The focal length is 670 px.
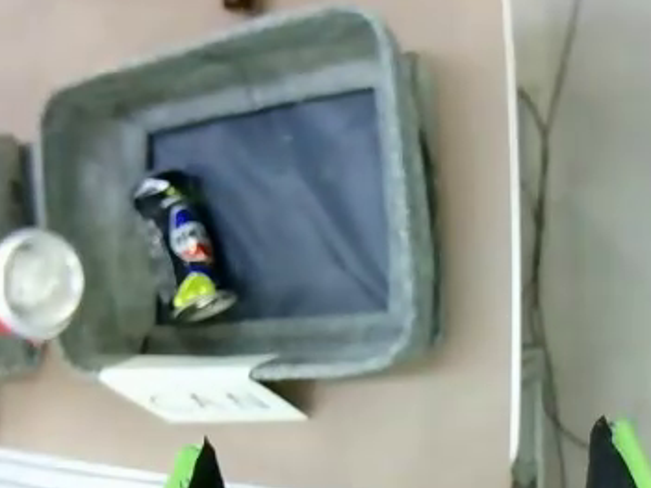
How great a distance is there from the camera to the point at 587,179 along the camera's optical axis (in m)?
1.237

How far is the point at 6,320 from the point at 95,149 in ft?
0.912

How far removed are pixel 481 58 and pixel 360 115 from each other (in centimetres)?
9.9

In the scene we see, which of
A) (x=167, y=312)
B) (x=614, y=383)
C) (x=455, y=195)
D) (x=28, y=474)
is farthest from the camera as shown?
(x=614, y=383)

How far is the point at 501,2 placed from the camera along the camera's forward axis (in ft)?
1.559

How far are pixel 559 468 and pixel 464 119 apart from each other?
3.146 feet

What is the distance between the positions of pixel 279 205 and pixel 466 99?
16.2 cm

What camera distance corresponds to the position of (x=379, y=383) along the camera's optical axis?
0.484 metres

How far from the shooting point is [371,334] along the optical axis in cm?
47.5

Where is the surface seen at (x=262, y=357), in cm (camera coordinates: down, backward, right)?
(7.6, -45.3, -4.3)

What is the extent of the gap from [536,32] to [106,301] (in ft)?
3.543

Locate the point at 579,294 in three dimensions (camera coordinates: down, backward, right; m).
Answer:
(0.092, -1.223, 0.482)

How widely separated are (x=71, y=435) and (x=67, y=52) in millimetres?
372

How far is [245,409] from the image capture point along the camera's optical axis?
1.592ft

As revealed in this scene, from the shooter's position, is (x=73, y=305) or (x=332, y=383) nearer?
(x=73, y=305)

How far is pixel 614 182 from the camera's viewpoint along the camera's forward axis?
1.215m

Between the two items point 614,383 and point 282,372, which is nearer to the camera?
point 282,372

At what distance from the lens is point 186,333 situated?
53.9 cm

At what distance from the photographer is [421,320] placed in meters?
0.402

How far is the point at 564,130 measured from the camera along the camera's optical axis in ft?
4.136

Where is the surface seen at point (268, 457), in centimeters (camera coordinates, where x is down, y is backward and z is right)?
(16.6, -51.0, -4.7)

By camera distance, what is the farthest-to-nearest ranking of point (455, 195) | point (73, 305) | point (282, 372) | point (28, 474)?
point (28, 474), point (455, 195), point (282, 372), point (73, 305)

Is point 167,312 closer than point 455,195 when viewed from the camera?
No
